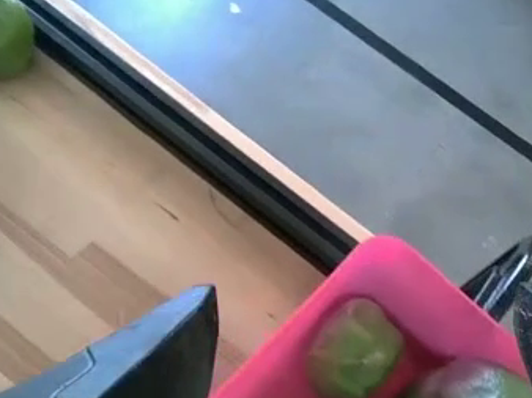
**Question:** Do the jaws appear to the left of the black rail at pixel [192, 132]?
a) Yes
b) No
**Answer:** b

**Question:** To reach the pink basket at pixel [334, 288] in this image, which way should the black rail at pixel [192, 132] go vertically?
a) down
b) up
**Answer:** a

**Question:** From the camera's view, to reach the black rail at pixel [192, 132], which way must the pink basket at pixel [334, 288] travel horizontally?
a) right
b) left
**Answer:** b

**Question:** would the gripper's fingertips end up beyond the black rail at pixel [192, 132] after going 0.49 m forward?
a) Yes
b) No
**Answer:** a

